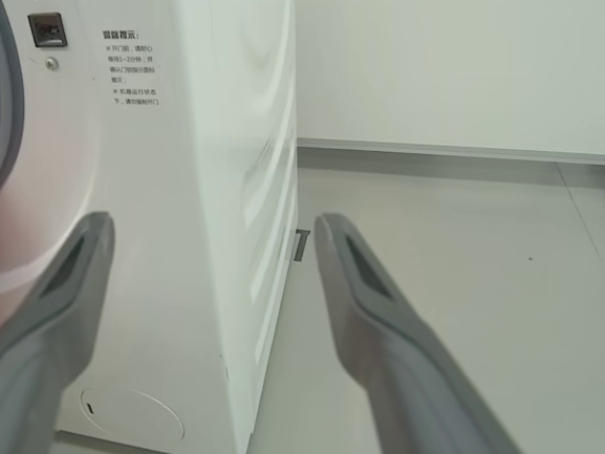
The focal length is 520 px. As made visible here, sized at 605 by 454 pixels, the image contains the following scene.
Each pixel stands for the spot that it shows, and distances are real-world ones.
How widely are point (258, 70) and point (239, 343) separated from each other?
0.808 feet

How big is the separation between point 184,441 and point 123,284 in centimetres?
21.3

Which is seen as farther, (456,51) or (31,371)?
(456,51)

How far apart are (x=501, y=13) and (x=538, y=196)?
0.317 meters

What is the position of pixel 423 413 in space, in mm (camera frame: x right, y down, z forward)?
(15, 25, 73)

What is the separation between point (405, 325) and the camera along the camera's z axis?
3.51 inches

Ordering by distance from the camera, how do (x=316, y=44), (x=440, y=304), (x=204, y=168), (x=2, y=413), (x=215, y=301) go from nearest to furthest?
(x=2, y=413)
(x=204, y=168)
(x=215, y=301)
(x=440, y=304)
(x=316, y=44)

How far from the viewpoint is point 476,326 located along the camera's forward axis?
28.49 inches

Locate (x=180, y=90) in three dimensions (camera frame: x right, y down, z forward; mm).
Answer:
(-70, -78, 284)

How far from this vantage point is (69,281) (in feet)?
0.276

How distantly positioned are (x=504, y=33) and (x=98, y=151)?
0.722 meters

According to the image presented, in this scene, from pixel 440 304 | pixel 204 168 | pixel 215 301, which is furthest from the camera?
pixel 440 304

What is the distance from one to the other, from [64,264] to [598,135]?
98.1 cm

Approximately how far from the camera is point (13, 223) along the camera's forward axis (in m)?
0.378

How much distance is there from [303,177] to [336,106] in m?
0.157

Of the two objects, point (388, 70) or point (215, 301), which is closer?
point (215, 301)

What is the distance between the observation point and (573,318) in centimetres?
74.0

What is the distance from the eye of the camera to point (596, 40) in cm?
83.7

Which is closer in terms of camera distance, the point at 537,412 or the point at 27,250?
the point at 27,250

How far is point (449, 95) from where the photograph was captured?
907 mm

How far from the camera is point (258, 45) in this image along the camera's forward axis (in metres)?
0.460

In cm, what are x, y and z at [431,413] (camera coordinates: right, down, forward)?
(1.6, 2.5, 7.3)

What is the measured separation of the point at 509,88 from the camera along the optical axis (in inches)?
35.01
